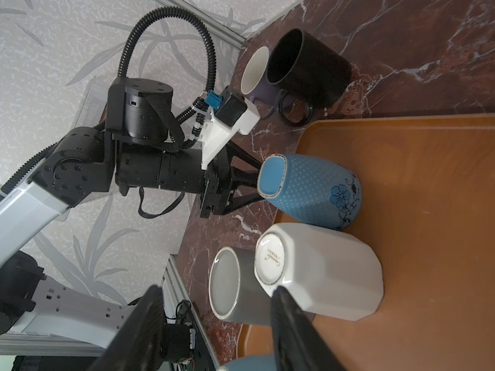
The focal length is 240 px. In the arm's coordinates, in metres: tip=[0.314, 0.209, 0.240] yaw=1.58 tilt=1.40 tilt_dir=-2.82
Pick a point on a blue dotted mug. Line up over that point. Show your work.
Blue dotted mug: at (312, 187)
Spot straight below the gripper: (483, 340)
Error right in the image ≈ -0.043 m
Error up in the image ≈ 0.128 m
Image right, in the arm's axes = (cos(yaw), sin(yaw)) = (cos(1.58), sin(1.58)) = (-0.009, 1.000)
Image up, in the arm's axes = (-sin(yaw), cos(yaw)) = (-1.000, -0.009)
Move = error right × image right + error up × image up = -0.043 × (-0.009, 1.000) + 0.128 × (-1.000, -0.009) = (-0.128, -0.044) m
New position = tip + move = (0.314, 0.209) + (-0.128, -0.044) = (0.186, 0.165) m
Length of the move = √((-0.128)² + (-0.044)²) = 0.135 m
Lined up before the move (within 0.02 m)? 0.135 ≥ 0.02, so no
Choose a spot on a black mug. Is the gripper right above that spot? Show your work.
Black mug: at (309, 72)
Spot straight below the gripper: (483, 340)
Error right in the image ≈ 0.008 m, ignoring height (the point only appears left of the landing spot because of the viewpoint)
Error up in the image ≈ 0.283 m
Image right, in the arm's axes = (cos(yaw), sin(yaw)) = (cos(1.58), sin(1.58)) = (-0.009, 1.000)
Image up, in the arm's axes = (-sin(yaw), cos(yaw)) = (-1.000, -0.009)
Move = error right × image right + error up × image up = 0.008 × (-0.009, 1.000) + 0.283 × (-1.000, -0.009) = (-0.283, 0.005) m
New position = tip + move = (0.314, 0.209) + (-0.283, 0.005) = (0.031, 0.214) m
Length of the move = √((-0.283)² + 0.005²) = 0.283 m
Lined up (within 0.02 m)? 0.283 ≥ 0.02, so no
